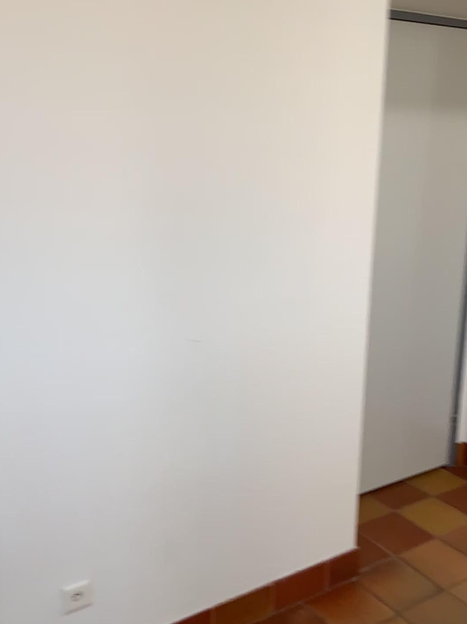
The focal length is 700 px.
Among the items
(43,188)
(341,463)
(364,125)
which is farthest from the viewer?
(341,463)

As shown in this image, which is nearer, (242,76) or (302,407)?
(242,76)

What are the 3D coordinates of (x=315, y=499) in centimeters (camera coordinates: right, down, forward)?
(29, 67, 248)

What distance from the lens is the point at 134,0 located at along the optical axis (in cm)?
173

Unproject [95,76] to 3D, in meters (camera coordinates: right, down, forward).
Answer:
(-0.34, -0.58, 1.72)

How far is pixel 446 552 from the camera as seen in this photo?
110 inches

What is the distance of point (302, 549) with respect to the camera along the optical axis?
250 cm

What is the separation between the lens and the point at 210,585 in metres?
2.30

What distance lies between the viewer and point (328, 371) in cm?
237

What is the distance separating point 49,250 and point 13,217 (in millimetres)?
122

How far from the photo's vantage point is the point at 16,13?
159 cm

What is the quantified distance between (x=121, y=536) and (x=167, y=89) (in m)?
1.28

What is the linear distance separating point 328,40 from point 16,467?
151 cm

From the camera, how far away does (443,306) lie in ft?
10.8

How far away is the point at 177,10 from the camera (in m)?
1.80

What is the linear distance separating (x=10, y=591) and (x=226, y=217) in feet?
3.92

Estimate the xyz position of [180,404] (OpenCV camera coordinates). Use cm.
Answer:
(-16, 28, 207)

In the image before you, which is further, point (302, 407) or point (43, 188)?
point (302, 407)

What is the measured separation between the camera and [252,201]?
2.05 m

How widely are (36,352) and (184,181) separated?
61cm

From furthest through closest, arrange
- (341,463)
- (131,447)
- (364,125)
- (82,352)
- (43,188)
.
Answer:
(341,463), (364,125), (131,447), (82,352), (43,188)

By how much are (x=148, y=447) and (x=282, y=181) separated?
89 centimetres

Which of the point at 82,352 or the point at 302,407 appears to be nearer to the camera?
the point at 82,352
